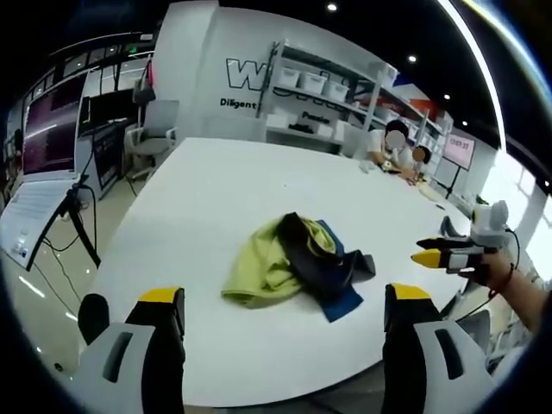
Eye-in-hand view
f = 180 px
Q: Farther one, the spot at (279, 277) or the spot at (420, 159)?
A: the spot at (420, 159)
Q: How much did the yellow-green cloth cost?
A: The photo can't tell me what the cloth cost.
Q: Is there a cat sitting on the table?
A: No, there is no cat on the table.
Q: Which one is closer to the lens, the white table at (216, 190) or the spot at (144, 165), in this image?
A: the white table at (216, 190)
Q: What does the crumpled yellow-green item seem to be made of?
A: Soft fabric
Q: Could you check if the spot at (366, 179) is closer to the camera than 20 inches? (Y/N)
A: N
Q: Nearer to camera: the spot at (205, 128), or the spot at (189, 292)?
A: the spot at (189, 292)
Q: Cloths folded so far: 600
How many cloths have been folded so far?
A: So far, 600 cloths have been folded.
